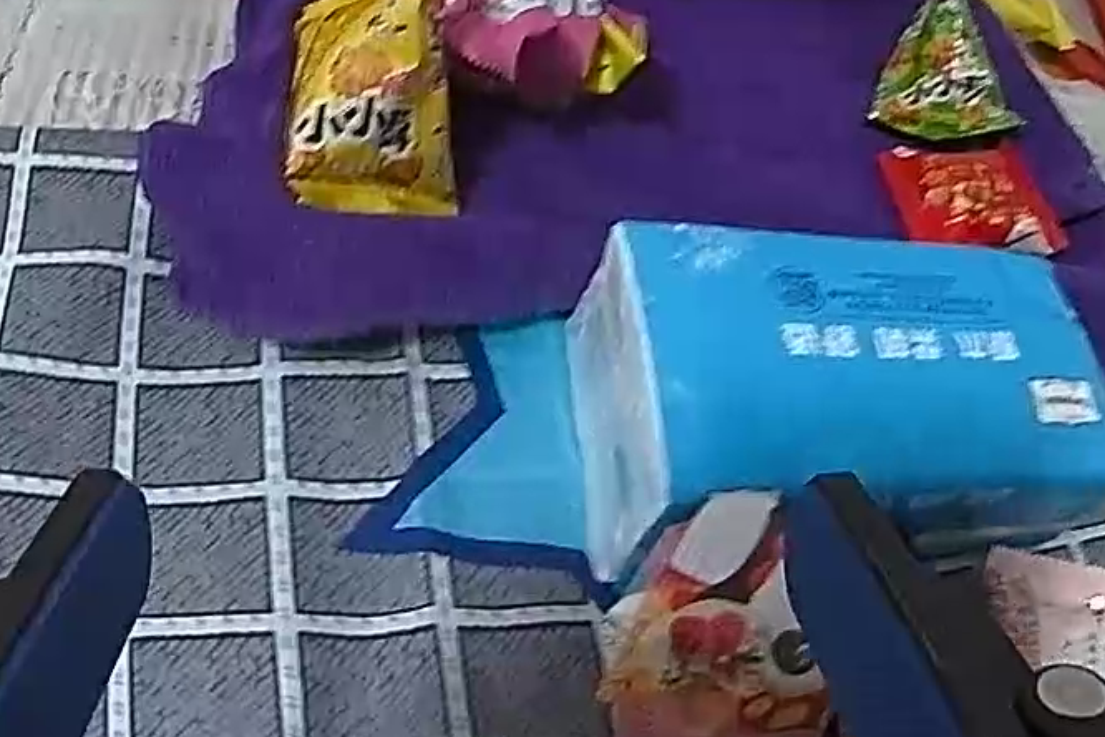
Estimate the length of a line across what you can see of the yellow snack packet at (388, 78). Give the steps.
Real span ≈ 4.7 cm
Endpoints: (292, 78), (445, 78)
Span in the image = 445 - 292 = 153 px
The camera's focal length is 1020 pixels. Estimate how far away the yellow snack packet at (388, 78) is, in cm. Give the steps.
Depth = focal length × real span / span in the image = 1020 × 4.7 / 153 = 31.3 cm
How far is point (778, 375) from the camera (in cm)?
24.6
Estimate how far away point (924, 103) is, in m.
0.406
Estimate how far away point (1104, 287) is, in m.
0.326
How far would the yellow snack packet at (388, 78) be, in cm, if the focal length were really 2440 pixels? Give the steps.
Depth = focal length × real span / span in the image = 2440 × 4.7 / 153 = 75.0 cm
